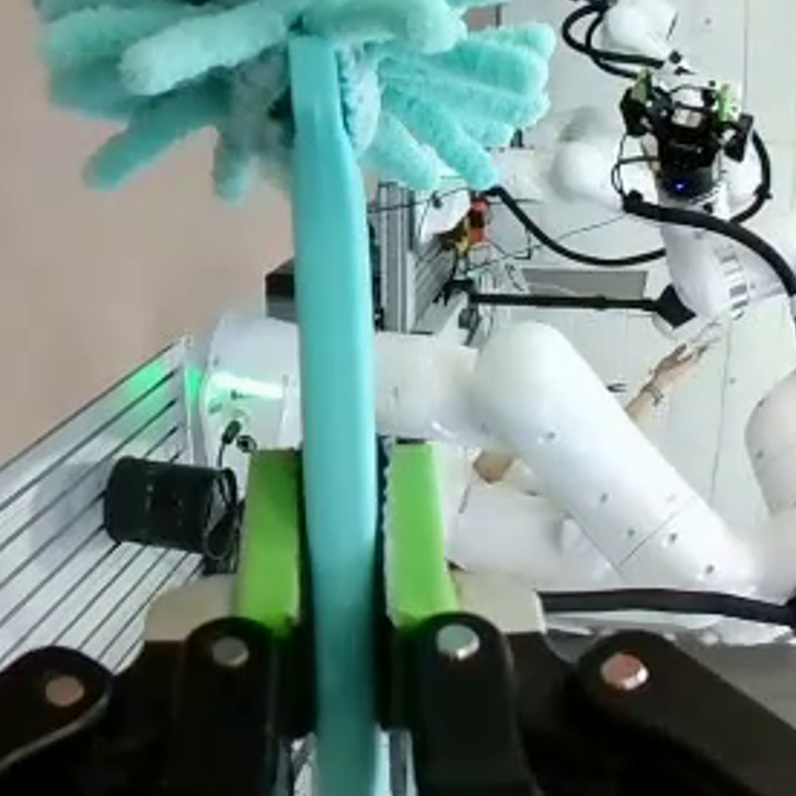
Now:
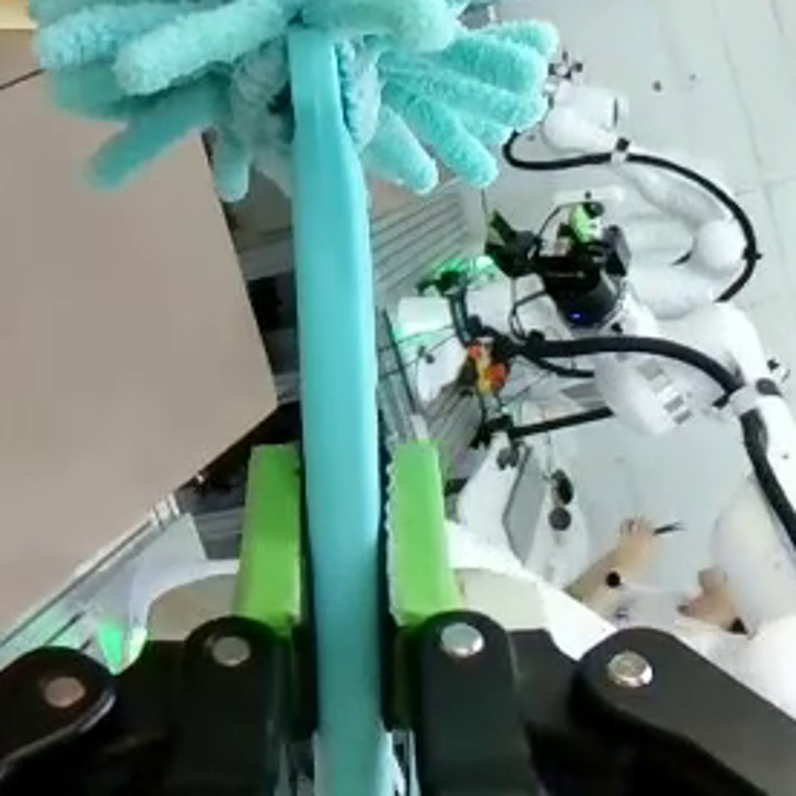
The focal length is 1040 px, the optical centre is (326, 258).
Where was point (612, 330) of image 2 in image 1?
[704, 208]
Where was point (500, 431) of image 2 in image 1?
[462, 292]
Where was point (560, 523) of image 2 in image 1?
hidden
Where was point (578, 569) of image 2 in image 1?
[484, 445]
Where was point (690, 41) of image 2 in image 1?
out of view
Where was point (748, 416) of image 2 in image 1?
out of view
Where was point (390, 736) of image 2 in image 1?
moved
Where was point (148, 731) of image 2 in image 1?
on the gripper
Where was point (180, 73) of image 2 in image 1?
moved
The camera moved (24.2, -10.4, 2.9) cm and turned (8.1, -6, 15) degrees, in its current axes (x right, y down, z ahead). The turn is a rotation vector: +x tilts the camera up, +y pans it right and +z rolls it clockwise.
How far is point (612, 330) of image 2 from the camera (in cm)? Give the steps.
Same point in image 1: (704, 208)
Lens distortion: too large to triangulate
Depth ~ 110.6 cm
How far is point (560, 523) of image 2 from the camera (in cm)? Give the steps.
Same point in image 1: hidden, so can't triangulate
Depth ~ 277.7 cm
